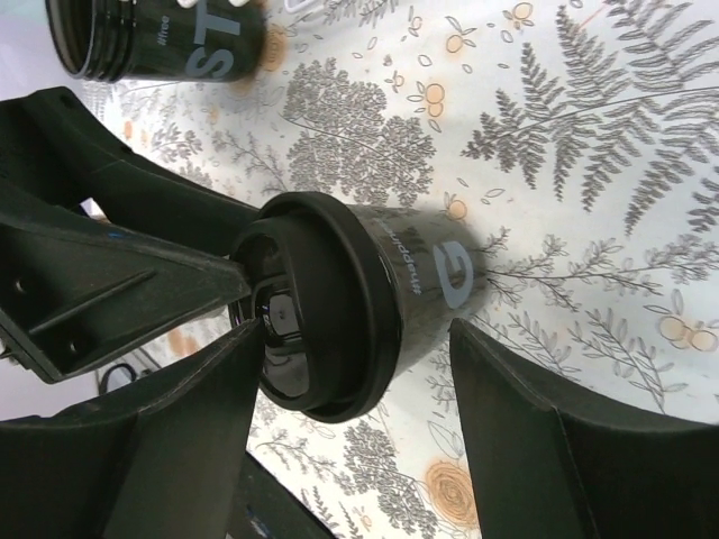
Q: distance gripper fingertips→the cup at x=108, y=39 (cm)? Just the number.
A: 21.5
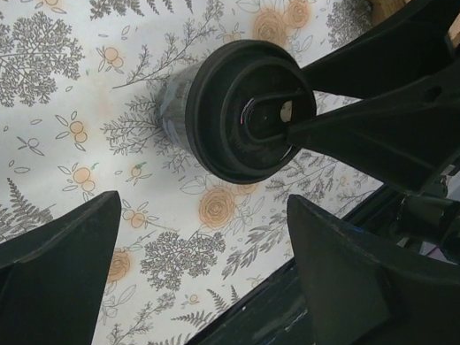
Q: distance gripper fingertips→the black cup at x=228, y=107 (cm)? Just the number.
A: 6.3
